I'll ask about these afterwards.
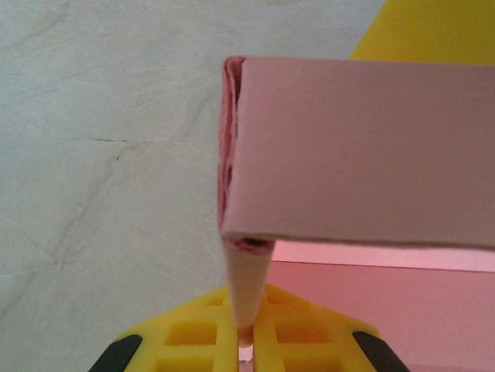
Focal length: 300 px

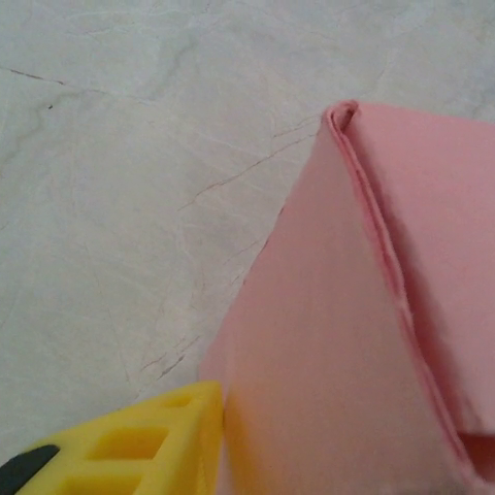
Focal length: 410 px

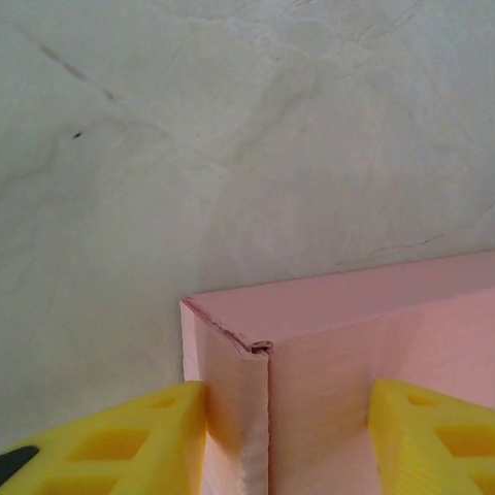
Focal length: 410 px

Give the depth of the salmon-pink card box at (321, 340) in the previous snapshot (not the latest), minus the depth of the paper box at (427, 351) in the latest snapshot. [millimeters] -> -44 mm.
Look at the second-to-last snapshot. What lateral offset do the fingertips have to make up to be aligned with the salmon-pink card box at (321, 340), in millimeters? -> Right 4 mm.
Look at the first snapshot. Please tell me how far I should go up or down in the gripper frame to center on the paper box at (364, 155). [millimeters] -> Up 56 mm.
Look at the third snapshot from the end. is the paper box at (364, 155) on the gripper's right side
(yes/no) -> Yes.
